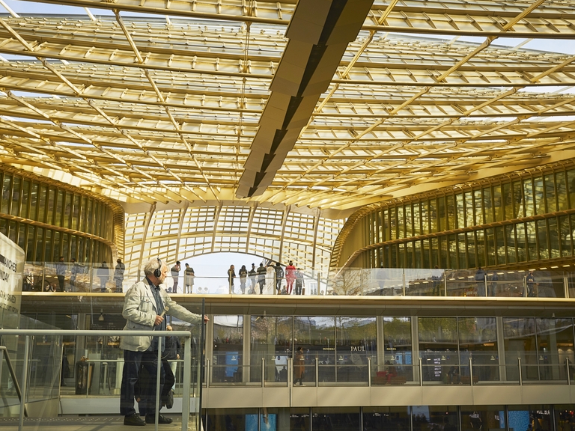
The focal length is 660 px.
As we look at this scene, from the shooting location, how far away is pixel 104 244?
46718 millimetres

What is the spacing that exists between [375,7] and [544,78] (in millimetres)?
8497

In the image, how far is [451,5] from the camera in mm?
16921

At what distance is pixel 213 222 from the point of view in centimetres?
7120

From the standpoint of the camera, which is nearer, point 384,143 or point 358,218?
point 384,143

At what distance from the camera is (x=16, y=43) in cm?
1998

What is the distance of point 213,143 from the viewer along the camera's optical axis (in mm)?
32608

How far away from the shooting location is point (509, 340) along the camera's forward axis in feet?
110

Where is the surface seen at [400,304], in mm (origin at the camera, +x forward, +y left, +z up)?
(30881, -5260, -4174)

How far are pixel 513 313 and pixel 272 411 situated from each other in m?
13.0

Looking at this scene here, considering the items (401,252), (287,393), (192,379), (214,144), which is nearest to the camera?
(192,379)

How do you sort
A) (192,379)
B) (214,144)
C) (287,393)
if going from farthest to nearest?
1. (214,144)
2. (287,393)
3. (192,379)

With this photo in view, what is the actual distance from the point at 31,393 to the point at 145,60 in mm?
15260

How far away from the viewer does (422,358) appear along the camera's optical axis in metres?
27.4

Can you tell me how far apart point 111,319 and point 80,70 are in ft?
57.9

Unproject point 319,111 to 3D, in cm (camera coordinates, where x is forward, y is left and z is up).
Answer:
(2560, -123, 404)

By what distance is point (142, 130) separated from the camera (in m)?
28.4

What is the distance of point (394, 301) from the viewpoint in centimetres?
3048

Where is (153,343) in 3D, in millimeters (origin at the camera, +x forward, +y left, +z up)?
(7157, 1428, -1364)

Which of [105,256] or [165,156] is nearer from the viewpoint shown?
[165,156]

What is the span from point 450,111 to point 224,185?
2048 centimetres

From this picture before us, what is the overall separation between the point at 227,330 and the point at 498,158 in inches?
663

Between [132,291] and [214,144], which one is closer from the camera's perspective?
[132,291]
